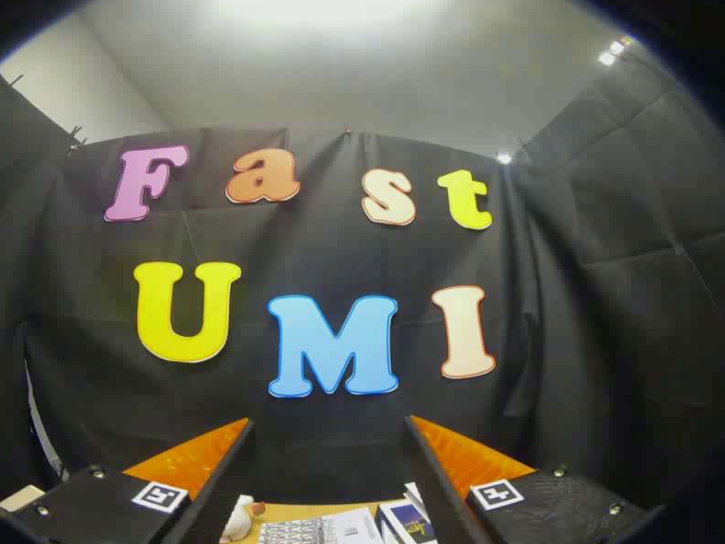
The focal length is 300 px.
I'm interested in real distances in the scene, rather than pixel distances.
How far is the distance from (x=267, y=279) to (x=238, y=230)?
21.9cm

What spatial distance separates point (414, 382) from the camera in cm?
77.5

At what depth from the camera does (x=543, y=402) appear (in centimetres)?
71.4

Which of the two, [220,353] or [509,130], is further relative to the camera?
[509,130]

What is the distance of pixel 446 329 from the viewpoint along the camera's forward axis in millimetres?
848

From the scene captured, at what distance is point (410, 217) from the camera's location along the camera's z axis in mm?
1019

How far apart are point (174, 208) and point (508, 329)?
3.945 feet

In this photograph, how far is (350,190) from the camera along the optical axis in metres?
1.029

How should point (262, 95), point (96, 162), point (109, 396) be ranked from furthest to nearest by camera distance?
point (262, 95) → point (96, 162) → point (109, 396)

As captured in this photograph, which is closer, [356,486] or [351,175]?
[356,486]

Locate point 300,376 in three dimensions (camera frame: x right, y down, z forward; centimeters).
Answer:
(-15.9, 31.0, 73.1)

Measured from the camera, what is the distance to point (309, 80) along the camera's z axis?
201.8 centimetres

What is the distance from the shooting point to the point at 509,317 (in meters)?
0.893

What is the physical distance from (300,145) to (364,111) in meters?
1.556

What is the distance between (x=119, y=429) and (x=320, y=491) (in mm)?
636

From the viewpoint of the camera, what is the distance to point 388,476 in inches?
25.17

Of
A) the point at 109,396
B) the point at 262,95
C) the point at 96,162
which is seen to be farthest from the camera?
the point at 262,95

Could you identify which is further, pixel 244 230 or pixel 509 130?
pixel 509 130

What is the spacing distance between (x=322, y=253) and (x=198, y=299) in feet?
1.317

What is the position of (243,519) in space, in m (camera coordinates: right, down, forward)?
(-0.225, 0.566, 0.366)

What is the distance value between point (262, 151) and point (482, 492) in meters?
1.247

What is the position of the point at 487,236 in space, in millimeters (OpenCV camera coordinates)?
(453, -157, 1027)

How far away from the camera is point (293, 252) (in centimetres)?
88.5
